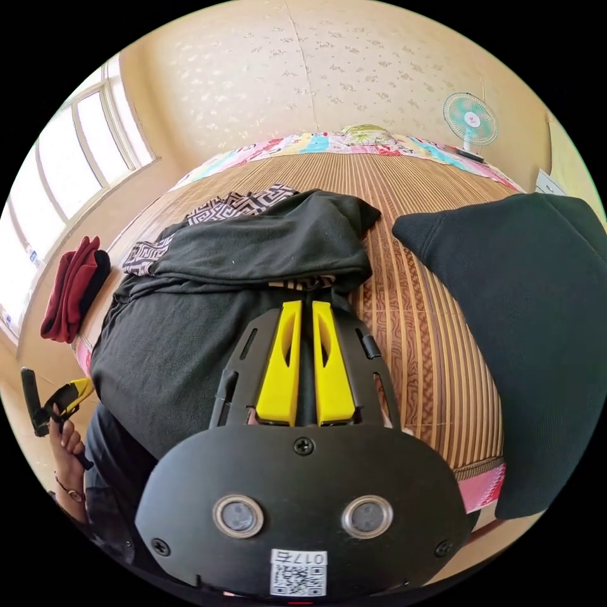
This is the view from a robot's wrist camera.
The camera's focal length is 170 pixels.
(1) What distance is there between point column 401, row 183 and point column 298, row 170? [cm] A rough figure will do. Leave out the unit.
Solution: 35
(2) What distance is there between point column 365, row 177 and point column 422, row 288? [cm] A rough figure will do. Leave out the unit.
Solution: 42
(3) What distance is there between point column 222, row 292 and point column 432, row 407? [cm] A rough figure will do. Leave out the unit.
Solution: 26
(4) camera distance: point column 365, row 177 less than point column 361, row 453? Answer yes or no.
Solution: no
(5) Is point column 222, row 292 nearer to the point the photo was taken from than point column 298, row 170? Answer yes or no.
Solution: yes
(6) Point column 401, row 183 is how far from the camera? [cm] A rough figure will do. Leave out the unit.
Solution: 36
